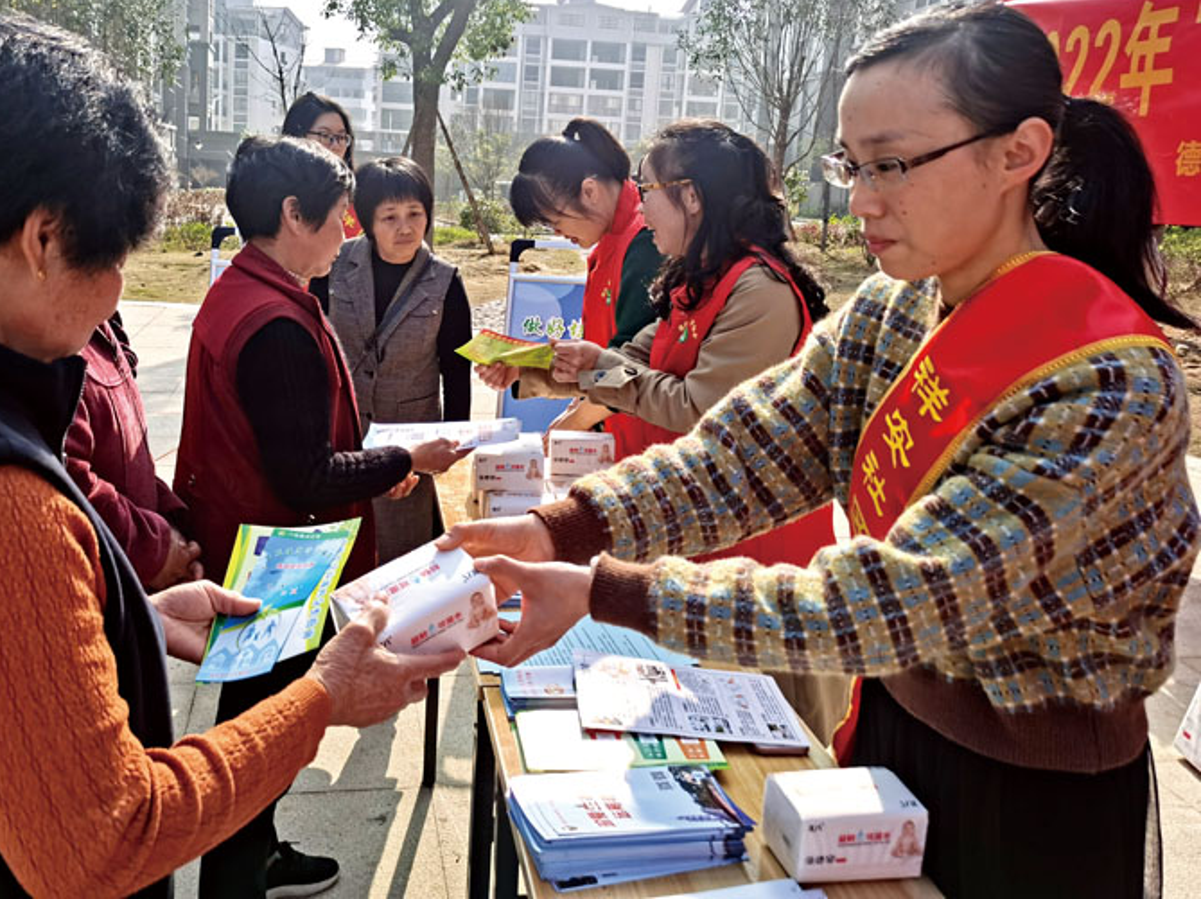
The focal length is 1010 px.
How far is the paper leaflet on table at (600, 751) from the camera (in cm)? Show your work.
Edges: (517, 739), (714, 741)
Actual size: about 30.4 cm
Size in pixels = sqrt((714 - 517)^2 + (741 - 739)^2) = 197 px
Depth = focal length * actual size / size in pixels = 1010 * 30.4 / 197 = 155.9 cm
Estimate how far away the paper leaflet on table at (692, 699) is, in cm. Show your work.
Edges: (575, 690), (798, 716)
Actual size: about 37.5 cm
Size in pixels = sqrt((798 - 575)^2 + (716 - 690)^2) = 225 px
Depth = focal length * actual size / size in pixels = 1010 * 37.5 / 225 = 168.3 cm
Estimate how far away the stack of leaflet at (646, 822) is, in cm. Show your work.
Edges: (520, 835), (747, 815)
Actual size: about 29.8 cm
Size in pixels = sqrt((747 - 520)^2 + (835 - 815)^2) = 228 px
Depth = focal length * actual size / size in pixels = 1010 * 29.8 / 228 = 132.0 cm
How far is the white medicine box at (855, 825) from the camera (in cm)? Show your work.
Edges: (761, 825), (928, 825)
Actual size: about 21.0 cm
Size in pixels = 928 - 761 = 167 px
Depth = focal length * actual size / size in pixels = 1010 * 21.0 / 167 = 127.0 cm
